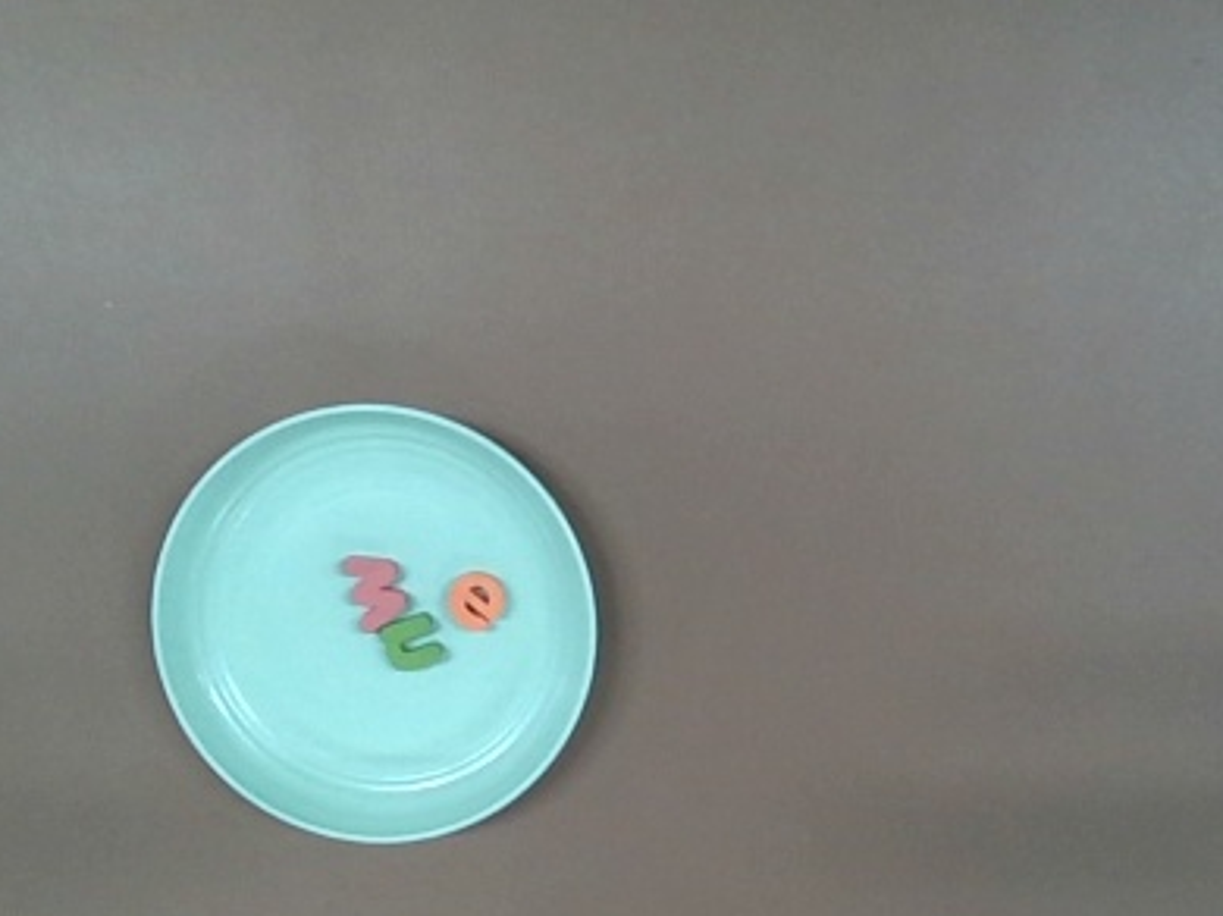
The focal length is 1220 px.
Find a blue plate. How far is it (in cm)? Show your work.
Position in the image: (346, 745)
Edges: (155, 624), (594, 624)
Apparent size = 594 − 155 = 439 px
True size ≈ 19.8 cm
Distance = focal length × true size / apparent size = 1220 × 19.8 / 439 = 55.0 cm
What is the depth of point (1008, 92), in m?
0.508
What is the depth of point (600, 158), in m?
0.522
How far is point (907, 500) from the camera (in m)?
0.540
